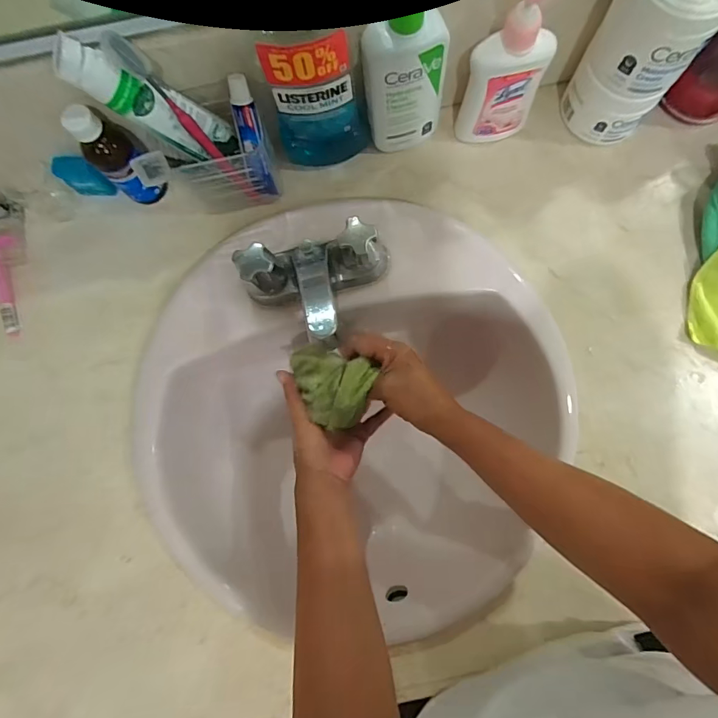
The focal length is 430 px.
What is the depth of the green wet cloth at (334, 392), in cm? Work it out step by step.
Endpoints: (291, 370), (379, 370)
Physical size ≈ 8.8 cm
Apparent size = 379 − 291 = 88 px
Depth = focal length × physical size / apparent size = 430 × 8.8 / 88 = 43.0 cm
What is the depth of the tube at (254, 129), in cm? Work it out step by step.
Endpoints: (235, 73), (269, 198)
Physical size ≈ 13.4 cm
Apparent size = √((269 − 235)² + (198 − 73)²) = 130 px
Depth = focal length × physical size / apparent size = 430 × 13.4 / 130 = 44.3 cm
